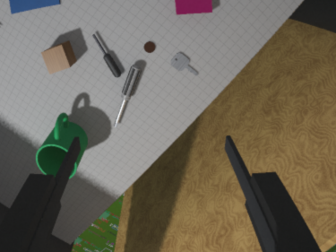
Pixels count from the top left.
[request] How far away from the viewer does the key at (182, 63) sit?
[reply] 0.444 meters
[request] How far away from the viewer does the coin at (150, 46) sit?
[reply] 0.431 meters
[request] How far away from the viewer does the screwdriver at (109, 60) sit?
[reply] 0.429 meters
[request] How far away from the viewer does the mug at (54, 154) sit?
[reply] 0.498 meters
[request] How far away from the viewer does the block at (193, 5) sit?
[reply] 0.385 meters
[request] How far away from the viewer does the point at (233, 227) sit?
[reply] 0.450 meters
